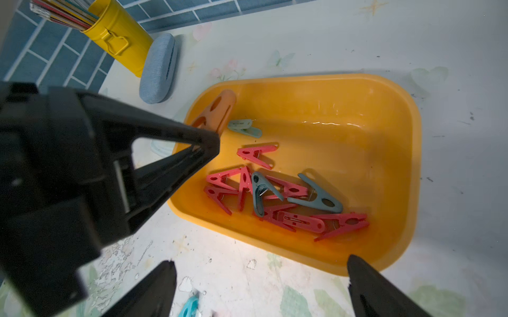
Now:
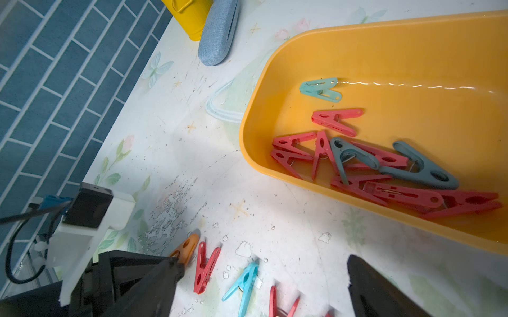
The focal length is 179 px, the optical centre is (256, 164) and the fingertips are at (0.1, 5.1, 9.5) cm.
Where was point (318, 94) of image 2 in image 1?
[243, 131]
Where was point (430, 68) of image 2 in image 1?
[324, 109]
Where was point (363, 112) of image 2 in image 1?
[277, 146]
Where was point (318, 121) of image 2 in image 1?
[242, 157]
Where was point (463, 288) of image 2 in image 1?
[350, 296]
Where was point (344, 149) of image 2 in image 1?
[259, 184]
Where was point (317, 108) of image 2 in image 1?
[243, 143]
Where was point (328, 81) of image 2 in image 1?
[246, 122]
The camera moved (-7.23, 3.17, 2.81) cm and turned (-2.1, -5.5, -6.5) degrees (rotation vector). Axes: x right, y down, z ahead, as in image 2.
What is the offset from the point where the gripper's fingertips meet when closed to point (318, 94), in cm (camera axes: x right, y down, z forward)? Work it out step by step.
Same point in image 1: (243, 131)
Lens distortion: small
Without the rotation = (243, 131) rotated by (2.1, 5.5, 6.5) degrees = (264, 124)
Shift in x = 264 - 318 = -54 px
Pixels from centre = 264 - 256 = 8 px
Depth = (focal length · move right - pixels from centre · move ahead) / shift = (179 · (-7.23) - 8 · 2.81) / (-54) = (-1294.17 - 22.48) / (-54) = -1316.65 / (-54) = 24.4 cm
Right of the camera ≈ 8.5 cm
Down from the camera ≈ -8.9 cm
From the fingertips = (right, down, depth) - fingertips = (8.5, -8.9, 24.4) - (0.1, 5.1, 9.5) = (8.4, -14.0, 14.9) cm
Would closing now pinch that exact spot? no
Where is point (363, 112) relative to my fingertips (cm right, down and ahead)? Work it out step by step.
Same point in image 1: (277, 146)
Lens distortion: small
Without the rotation = (277, 146) rotated by (2.1, 5.5, 6.5) degrees = (297, 143)
Shift in x = 297 - 363 = -66 px
Pixels from centre = 297 - 256 = 41 px
Depth = (focal length · move right - pixels from centre · move ahead) / shift = (179 · (-7.23) - 41 · 2.81) / (-66) = (-1294.17 - 115.21) / (-66) = -1409.38 / (-66) = 21.4 cm
Right of the camera ≈ 12.8 cm
Down from the camera ≈ -5.9 cm
From the fingertips = (right, down, depth) - fingertips = (12.8, -5.9, 21.4) - (0.1, 5.1, 9.5) = (12.7, -11.0, 11.9) cm
Would closing now pinch that exact spot? no
